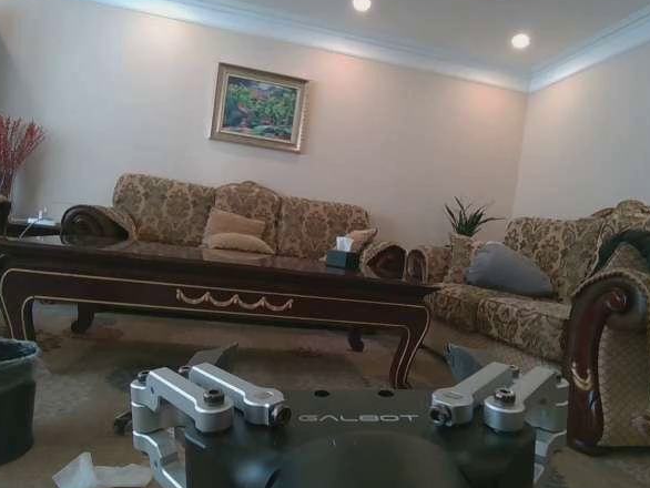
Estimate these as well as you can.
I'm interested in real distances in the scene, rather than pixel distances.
Can you measure point (223, 92) to point (125, 17)?
I get 3.2 ft.
Which object lies further away from the lens, point (637, 216) or point (223, 92)?
Point (223, 92) is the farther one.
How far into the scene is point (81, 18), counting from the camera?
11.5 ft, roughly.
